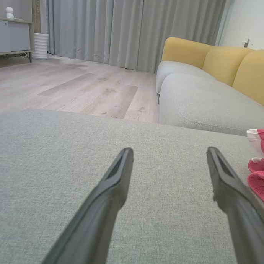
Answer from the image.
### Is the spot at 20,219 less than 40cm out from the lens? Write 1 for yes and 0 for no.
1

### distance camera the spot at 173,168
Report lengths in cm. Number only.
27.8

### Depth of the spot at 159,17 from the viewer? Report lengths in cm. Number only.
323.0

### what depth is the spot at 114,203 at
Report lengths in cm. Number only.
7.9

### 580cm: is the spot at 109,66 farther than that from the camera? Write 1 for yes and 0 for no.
0

